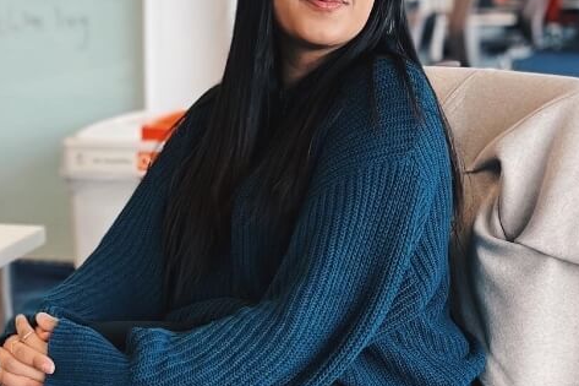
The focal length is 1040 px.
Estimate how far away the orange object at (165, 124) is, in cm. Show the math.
Edges: (140, 133), (184, 115)
Actual size ~ 11.9 cm
Size in pixels = sqrt((184 - 140)**2 + (133 - 115)**2) = 48 px
Depth = focal length * actual size / size in pixels = 1040 * 11.9 / 48 = 257.8 cm
